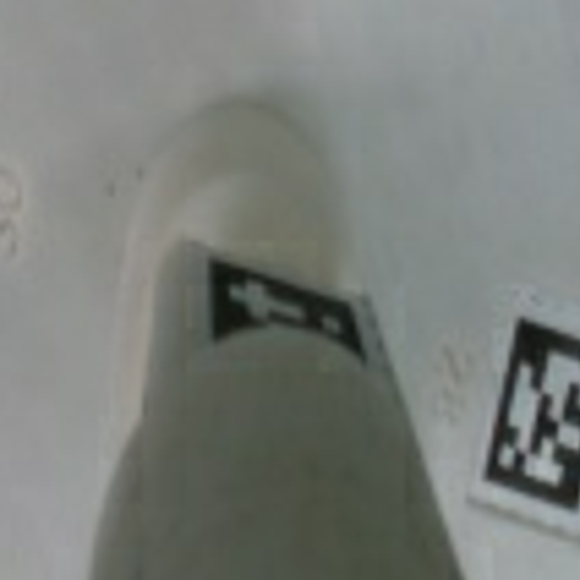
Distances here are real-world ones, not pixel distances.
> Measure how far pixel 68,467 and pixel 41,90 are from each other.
4.1 centimeters.
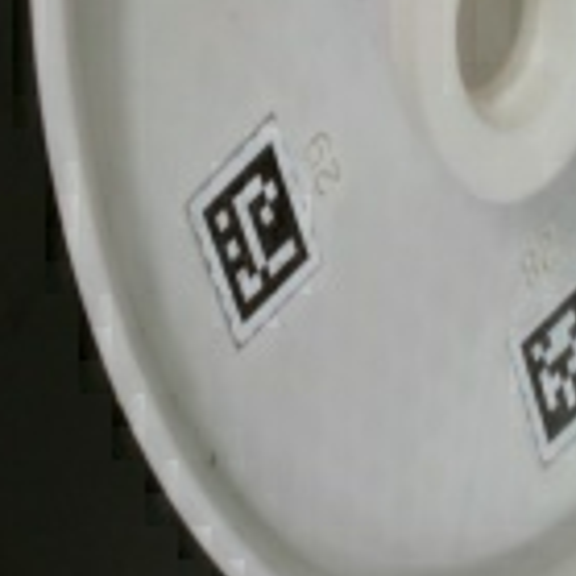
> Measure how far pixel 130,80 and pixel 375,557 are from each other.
9.8 centimeters.
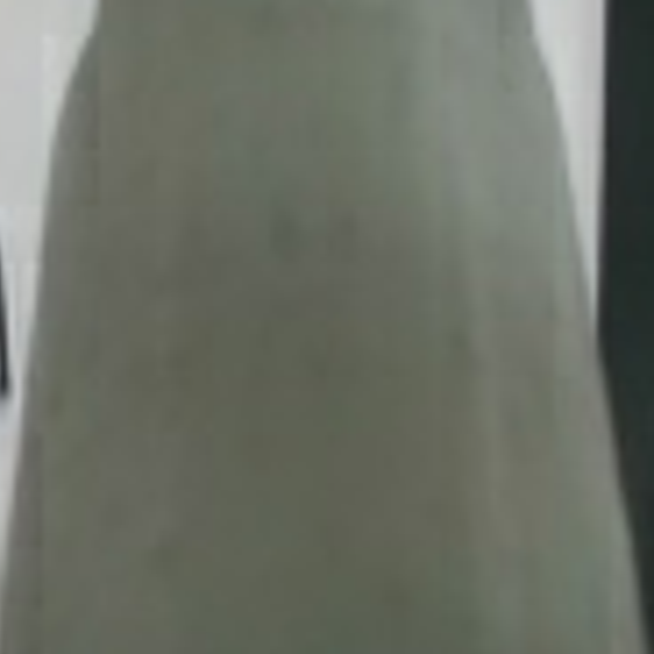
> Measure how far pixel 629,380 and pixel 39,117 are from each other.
13.8 centimeters.
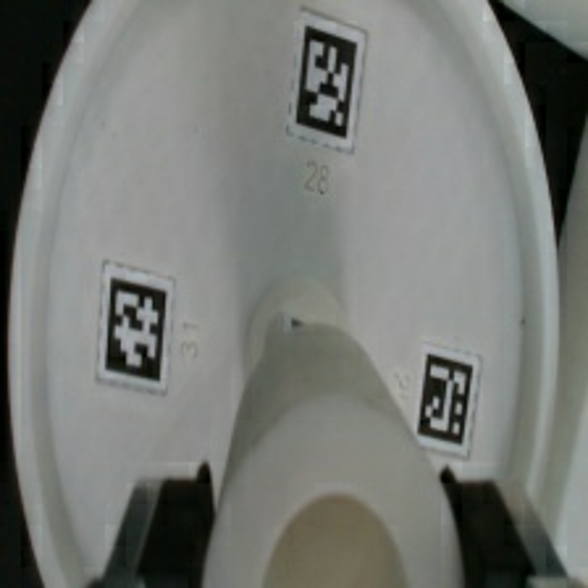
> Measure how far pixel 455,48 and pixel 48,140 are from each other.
14.7 centimeters.
